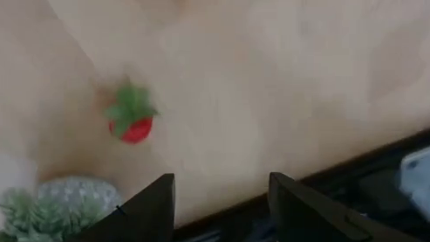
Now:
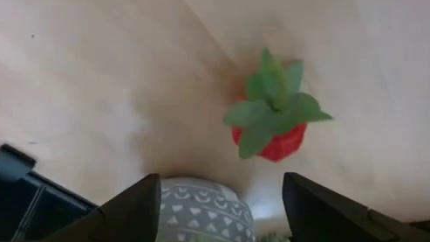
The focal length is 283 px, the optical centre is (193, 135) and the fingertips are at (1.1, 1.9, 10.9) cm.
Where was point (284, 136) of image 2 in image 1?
[137, 126]
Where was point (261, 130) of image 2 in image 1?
[125, 121]
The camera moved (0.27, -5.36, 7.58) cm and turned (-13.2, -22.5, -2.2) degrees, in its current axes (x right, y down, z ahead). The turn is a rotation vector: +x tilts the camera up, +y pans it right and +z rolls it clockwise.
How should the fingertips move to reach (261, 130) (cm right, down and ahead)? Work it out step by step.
Match in image 1: (125, 121)
Lens distortion: small
Corrected for the turn = (125, 121) rotated by (13.2, 22.5, 2.2) degrees = (240, 53)
Parallax in y = 53 - 130 = -77 px
Pixels from centre = 53 - 135 = -82 px
Depth = (focal length * move down - pixels from centre * move ahead) / parallax = (283 * (-5.36) - (-82) * 7.58) / (-77) = (-1516.88 - (-621.56)) / (-77) = -895.32 / (-77) = 11.6 cm
Right of the camera = (x - centre x) * depth / focal length = (261 - 193) * 11.6 / 283 = 2.8 cm
Down from the camera = (y - centre y) * depth / focal length = (130 - 135) * 11.6 / 283 = -0.2 cm
Offset = (right, down, depth) - fingertips = (2.8, -0.2, 11.6) - (1.1, 1.9, 10.9) = (1.7, -2.1, 0.7) cm
Would the fingertips close on that exact spot? maybe
